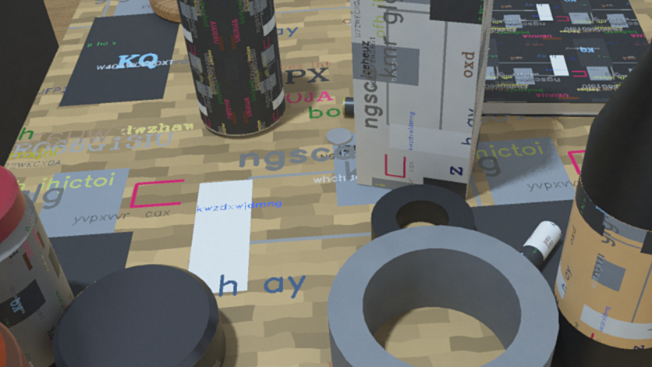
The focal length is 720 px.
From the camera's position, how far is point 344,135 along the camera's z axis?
21.01 inches

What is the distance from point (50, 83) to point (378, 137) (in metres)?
0.314

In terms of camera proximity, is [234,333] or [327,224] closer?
[234,333]

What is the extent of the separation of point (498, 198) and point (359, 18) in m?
0.155

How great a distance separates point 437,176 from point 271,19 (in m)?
0.158

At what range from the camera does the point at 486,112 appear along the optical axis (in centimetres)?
54.5

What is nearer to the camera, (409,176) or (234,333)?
(234,333)

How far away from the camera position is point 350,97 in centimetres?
54.8

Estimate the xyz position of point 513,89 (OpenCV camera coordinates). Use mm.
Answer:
(141, -71, 546)

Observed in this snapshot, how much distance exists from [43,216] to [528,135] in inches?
13.53

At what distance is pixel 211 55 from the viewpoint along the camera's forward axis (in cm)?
49.5

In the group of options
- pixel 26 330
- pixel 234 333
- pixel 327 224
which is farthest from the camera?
pixel 327 224

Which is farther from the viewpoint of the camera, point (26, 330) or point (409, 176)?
point (409, 176)

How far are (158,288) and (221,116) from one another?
6.94 inches

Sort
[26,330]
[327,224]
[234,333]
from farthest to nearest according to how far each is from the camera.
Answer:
[327,224], [234,333], [26,330]

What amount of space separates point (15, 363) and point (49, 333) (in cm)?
12.2

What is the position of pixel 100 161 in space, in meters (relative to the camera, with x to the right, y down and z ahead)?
(-0.165, -0.016, 0.531)

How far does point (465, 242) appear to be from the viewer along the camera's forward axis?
15.03 inches

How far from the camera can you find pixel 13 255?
342mm

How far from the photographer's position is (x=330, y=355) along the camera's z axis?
0.391 meters

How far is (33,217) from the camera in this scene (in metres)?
0.358

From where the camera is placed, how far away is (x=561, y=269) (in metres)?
0.347

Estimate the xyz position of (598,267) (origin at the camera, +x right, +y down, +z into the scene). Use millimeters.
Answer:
(118, 36, 315)
